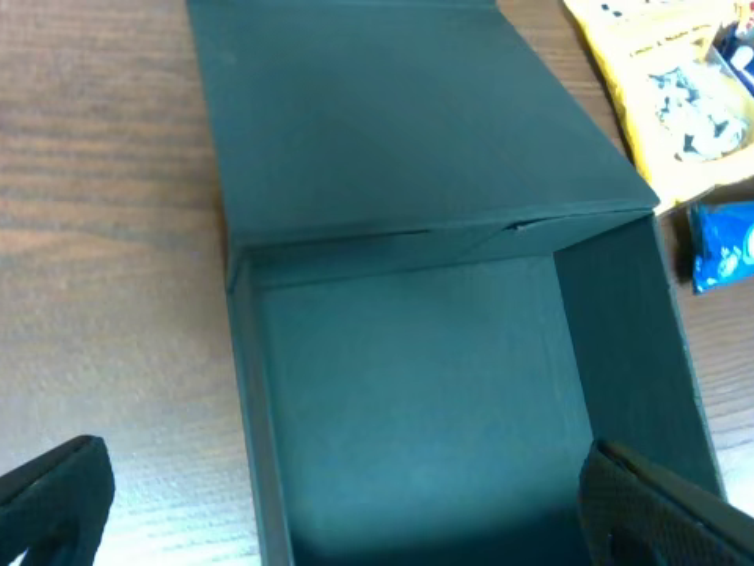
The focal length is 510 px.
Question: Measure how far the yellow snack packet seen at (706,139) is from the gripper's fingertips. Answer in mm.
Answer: 352

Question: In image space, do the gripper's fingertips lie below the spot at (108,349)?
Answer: yes

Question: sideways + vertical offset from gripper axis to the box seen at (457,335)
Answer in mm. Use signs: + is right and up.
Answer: [66, -82]

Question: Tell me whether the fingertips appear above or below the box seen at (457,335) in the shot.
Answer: below

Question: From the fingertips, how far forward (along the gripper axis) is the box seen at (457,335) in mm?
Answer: 177

